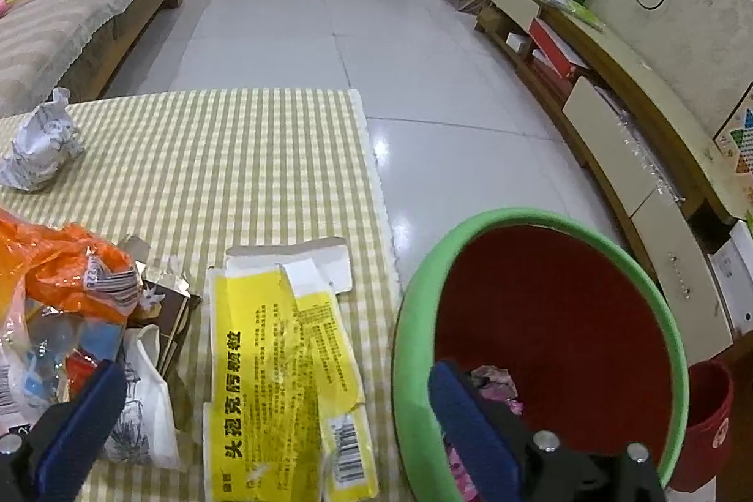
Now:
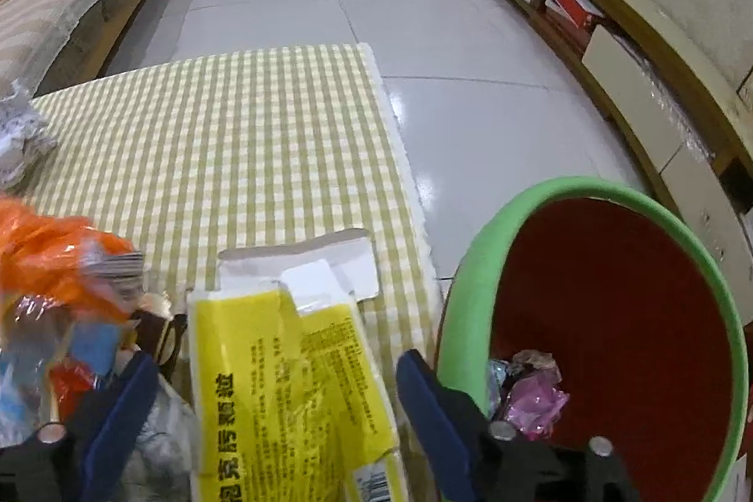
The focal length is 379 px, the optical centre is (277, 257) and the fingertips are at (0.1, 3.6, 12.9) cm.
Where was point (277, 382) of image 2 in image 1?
[275, 336]
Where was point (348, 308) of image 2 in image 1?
[328, 295]
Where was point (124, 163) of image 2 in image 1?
[147, 172]
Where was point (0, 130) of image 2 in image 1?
[40, 129]
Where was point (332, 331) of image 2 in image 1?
[315, 311]
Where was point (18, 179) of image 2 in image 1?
[50, 175]
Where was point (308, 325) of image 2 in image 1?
[298, 304]
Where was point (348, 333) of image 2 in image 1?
[327, 313]
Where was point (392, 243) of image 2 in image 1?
[365, 252]
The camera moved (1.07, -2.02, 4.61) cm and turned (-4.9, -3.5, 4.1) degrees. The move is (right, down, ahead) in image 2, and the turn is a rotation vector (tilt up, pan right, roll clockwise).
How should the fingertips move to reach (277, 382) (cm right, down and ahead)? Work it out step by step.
In image 1: (275, 336)
Lens distortion: small
Corrected for the turn = (275, 336) rotated by (4.9, 3.5, -4.1) degrees = (302, 302)
Parallax in y = 302 - 382 = -80 px
Pixels from centre = 302 - 257 = 45 px
Depth = (focal length * move down - pixels from centre * move ahead) / parallax = (379 * (-2.02) - 45 * 4.61) / (-80) = (-765.58 - 207.45) / (-80) = -973.03 / (-80) = 12.2 cm
Right of the camera: about 0.0 cm
Down from the camera: about 4.2 cm
Offset = (right, down, depth) - fingertips = (0.0, 4.2, 12.2) - (0.1, 3.6, 12.9) = (-0.1, 0.6, -0.7) cm
If I closed now, would that point be between the fingertips? yes
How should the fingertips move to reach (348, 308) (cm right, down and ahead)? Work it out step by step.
In image 1: (328, 295)
Lens distortion: small
Corrected for the turn = (328, 295) rotated by (4.9, 3.5, -4.1) degrees = (353, 258)
Parallax in y = 258 - 308 = -50 px
Pixels from centre = 258 - 257 = 1 px
Depth = (focal length * move down - pixels from centre * move ahead) / parallax = (379 * (-2.02) - 1 * 4.61) / (-50) = (-765.58 - 4.61) / (-50) = -770.19 / (-50) = 15.4 cm
Right of the camera = (x - centre x) * depth / focal length = (348 - 277) * 15.4 / 379 = 2.9 cm
Down from the camera = (y - centre y) * depth / focal length = (308 - 257) * 15.4 / 379 = 2.1 cm
Offset = (right, down, depth) - fingertips = (2.9, 2.1, 15.4) - (0.1, 3.6, 12.9) = (2.8, -1.5, 2.5) cm
If I closed now, would that point be between the fingertips? no
